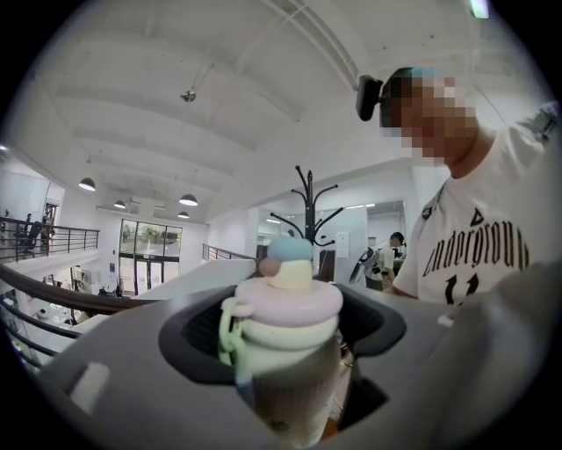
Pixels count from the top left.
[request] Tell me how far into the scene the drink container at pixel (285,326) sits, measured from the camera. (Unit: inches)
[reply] 2.7 inches.
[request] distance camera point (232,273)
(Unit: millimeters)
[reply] 2111 millimeters.
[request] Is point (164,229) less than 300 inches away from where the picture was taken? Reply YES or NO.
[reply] YES.
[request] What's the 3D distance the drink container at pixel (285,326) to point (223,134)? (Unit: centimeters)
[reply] 341.4 centimeters.
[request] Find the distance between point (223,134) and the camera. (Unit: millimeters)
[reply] 2479 millimeters.
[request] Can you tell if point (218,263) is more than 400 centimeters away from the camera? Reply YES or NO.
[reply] NO.
